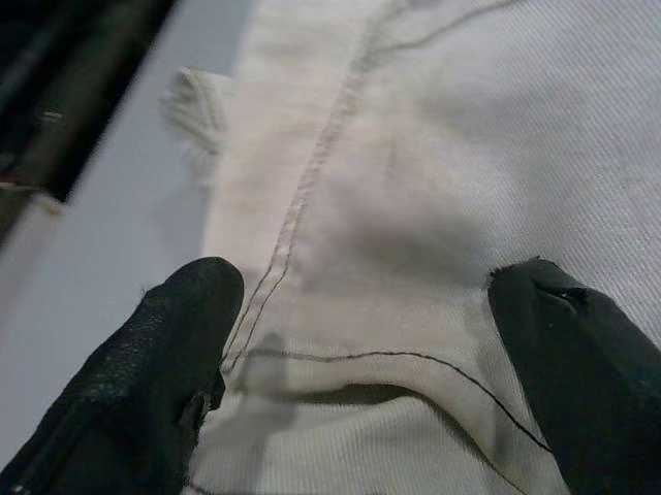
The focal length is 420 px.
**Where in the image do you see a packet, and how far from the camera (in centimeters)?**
not in the image

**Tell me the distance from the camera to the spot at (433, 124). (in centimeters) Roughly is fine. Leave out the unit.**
11

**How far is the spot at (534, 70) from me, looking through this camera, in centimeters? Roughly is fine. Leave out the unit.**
11

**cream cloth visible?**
yes

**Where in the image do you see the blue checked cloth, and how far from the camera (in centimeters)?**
not in the image

